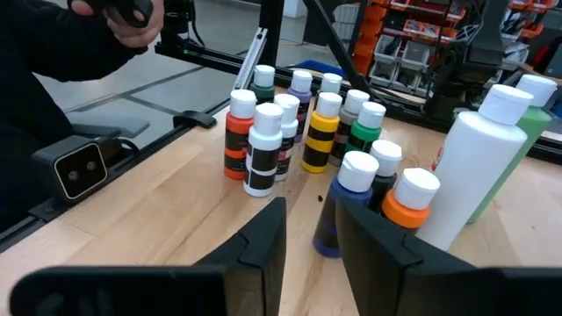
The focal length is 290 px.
**Question:** Is the taller green bottle seen at <536, 84> or the white cap seen at <360, 165> located farther from the gripper's fingertips?
A. the white cap B. the taller green bottle
**Answer:** B

**Question:** To reach the small orange paint bottle seen at <405, 209>, which vertical direction in the picture must the taller green bottle seen at <536, 84> travel?
A. down B. up
**Answer:** A

**Question:** Where the taller green bottle seen at <536, 84> is the reference, is the small orange paint bottle seen at <405, 209> right or left of it in the photo?
A. right B. left
**Answer:** B

